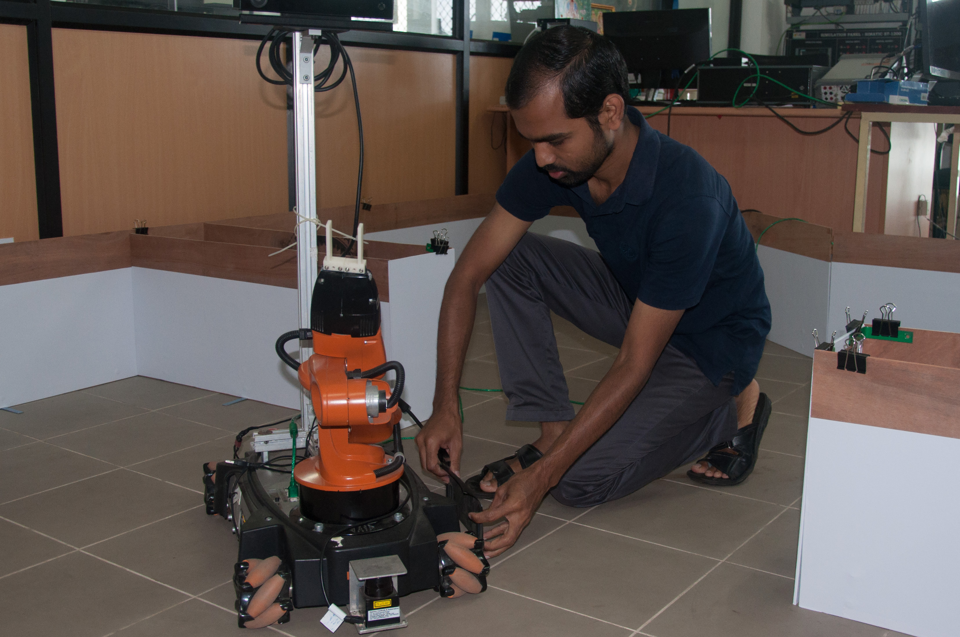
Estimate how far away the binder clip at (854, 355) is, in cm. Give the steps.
Endpoints: (860, 331), (860, 373)
True size ≈ 6.7 cm
Size in the image = 373 - 331 = 42 px
Focal length ≈ 850 px
Depth = focal length × true size / size in the image = 850 × 6.7 / 42 = 135.6 cm
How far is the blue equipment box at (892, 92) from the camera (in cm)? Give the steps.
Endpoints: (845, 95), (927, 99)
True size ≈ 27.5 cm
Size in the image = √((927 - 845)² + (99 - 95)²) = 82 px
Depth = focal length × true size / size in the image = 850 × 27.5 / 82 = 285.1 cm
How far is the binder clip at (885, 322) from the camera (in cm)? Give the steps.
Endpoints: (890, 302), (890, 337)
True size ≈ 6.2 cm
Size in the image = 337 - 302 = 35 px
Depth = focal length × true size / size in the image = 850 × 6.2 / 35 = 150.6 cm
